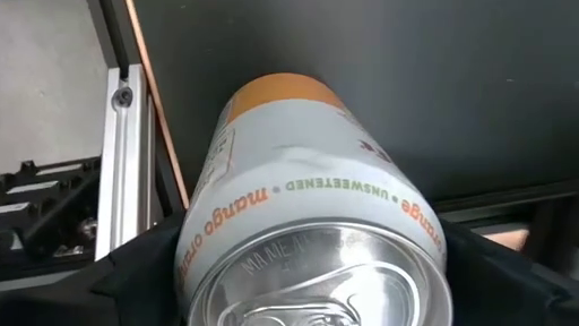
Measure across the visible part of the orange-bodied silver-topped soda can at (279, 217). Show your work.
True size ≈ 5.5 cm
Edges: (186, 217), (437, 217)
Size in pixels = 437 - 186 = 251 px
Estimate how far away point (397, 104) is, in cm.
20.2
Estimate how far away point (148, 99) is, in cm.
19.8
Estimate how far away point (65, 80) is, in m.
0.88
